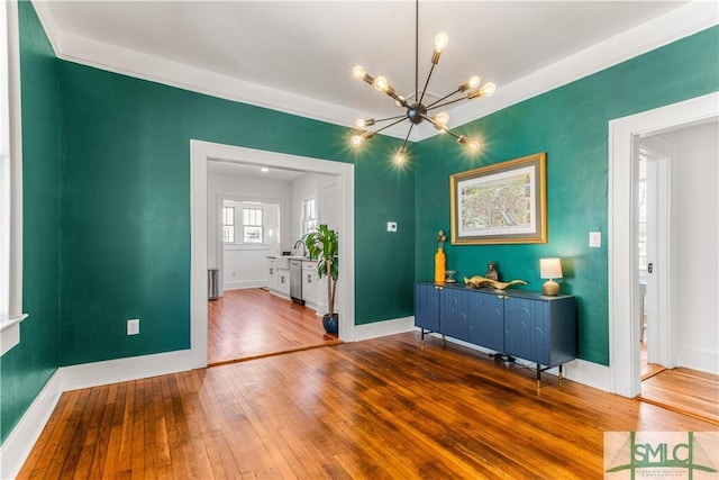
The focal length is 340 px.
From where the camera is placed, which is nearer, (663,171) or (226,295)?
(663,171)

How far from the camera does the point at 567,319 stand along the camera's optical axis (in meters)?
2.85

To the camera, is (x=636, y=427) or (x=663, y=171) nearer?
(x=636, y=427)

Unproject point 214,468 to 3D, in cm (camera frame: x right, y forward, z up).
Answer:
(-77, 178, -120)

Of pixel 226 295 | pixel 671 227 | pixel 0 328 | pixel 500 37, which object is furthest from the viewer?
pixel 226 295

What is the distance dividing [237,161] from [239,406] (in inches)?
89.6

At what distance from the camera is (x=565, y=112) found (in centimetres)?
302

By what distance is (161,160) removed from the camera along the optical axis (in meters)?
3.09

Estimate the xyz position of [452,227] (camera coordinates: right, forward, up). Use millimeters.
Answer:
(1128, 4109, 150)

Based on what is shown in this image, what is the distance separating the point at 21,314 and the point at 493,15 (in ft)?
11.5

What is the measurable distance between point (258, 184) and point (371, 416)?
692cm

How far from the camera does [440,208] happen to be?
4297 mm

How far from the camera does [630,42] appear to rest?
2598 mm

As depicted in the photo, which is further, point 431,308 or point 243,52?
point 431,308

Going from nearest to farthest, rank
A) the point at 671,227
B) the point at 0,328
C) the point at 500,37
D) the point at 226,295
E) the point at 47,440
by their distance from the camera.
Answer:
1. the point at 0,328
2. the point at 47,440
3. the point at 500,37
4. the point at 671,227
5. the point at 226,295

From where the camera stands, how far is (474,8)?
2.34m

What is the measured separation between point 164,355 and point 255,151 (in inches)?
84.5

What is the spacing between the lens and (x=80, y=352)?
277cm

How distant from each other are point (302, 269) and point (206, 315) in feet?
10.0

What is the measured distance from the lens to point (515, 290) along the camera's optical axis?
3.30 metres

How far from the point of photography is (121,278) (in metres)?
2.92

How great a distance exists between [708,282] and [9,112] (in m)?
5.37

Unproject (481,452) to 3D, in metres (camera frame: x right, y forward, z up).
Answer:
(0.69, 1.91, -1.20)
